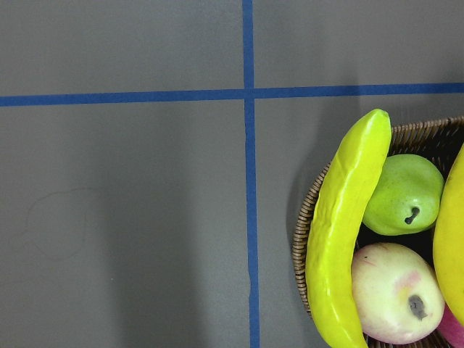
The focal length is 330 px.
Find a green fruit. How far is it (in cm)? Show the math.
Position in the image: (403, 206)
Edge pixels: (393, 235), (420, 156)
Size in the image = sqrt((420 - 393)^2 + (235 - 156)^2) = 83 px
Real size: about 6.9 cm
Distance = focal length * real size / size in the image = 330 * 6.9 / 83 = 27.4 cm
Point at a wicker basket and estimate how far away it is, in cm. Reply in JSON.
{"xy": [437, 139], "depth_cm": 30.9}
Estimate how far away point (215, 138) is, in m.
0.338
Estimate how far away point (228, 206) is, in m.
0.341
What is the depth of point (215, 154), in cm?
33.9
